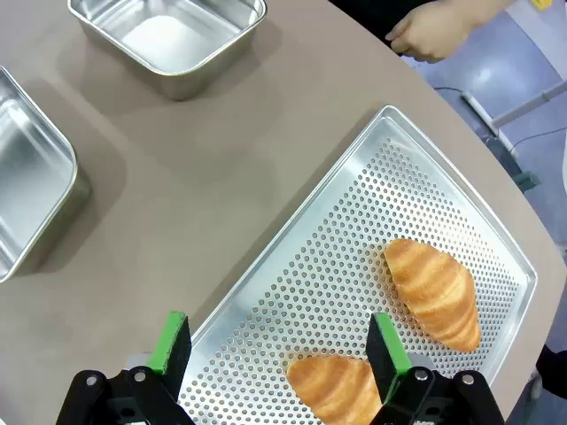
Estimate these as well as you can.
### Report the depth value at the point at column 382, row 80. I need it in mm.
323

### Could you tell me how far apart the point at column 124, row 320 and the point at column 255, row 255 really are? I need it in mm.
124

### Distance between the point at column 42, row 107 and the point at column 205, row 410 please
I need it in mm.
325

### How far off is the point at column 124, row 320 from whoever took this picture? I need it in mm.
233

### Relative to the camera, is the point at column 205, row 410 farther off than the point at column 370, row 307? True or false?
False

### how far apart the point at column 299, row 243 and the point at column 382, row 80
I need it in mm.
206

